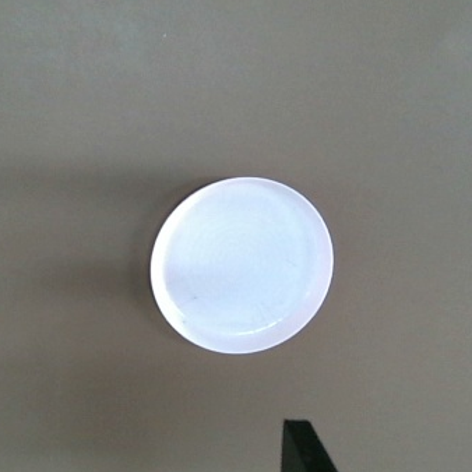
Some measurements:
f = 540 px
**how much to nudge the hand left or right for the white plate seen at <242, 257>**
Maybe 94 millimetres right.

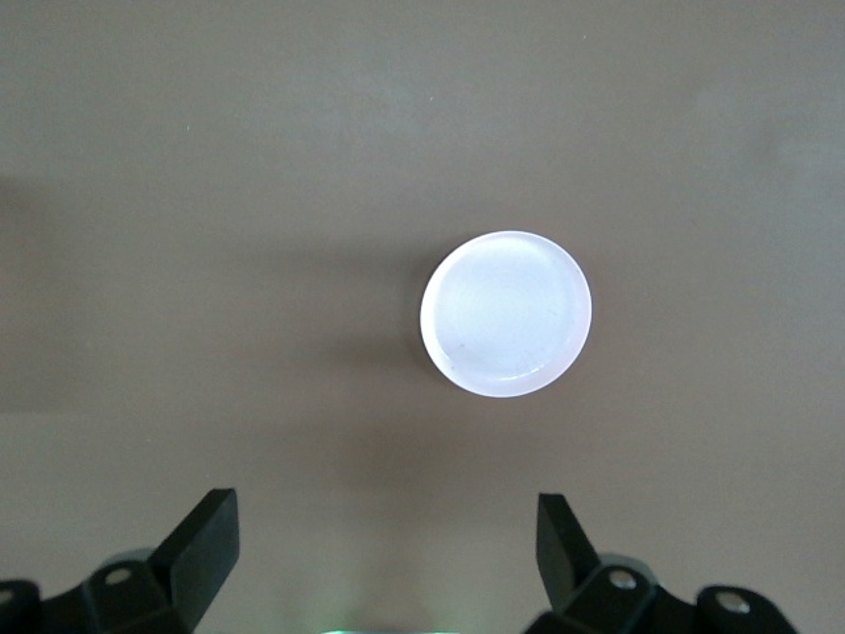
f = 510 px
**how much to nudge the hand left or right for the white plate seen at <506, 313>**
Maybe 103 millimetres right.

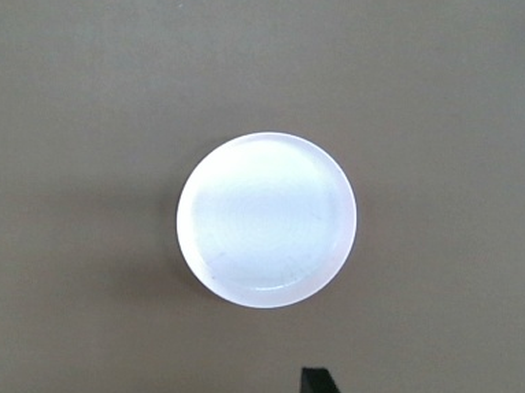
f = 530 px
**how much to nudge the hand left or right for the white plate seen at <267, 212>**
Maybe 102 millimetres right.

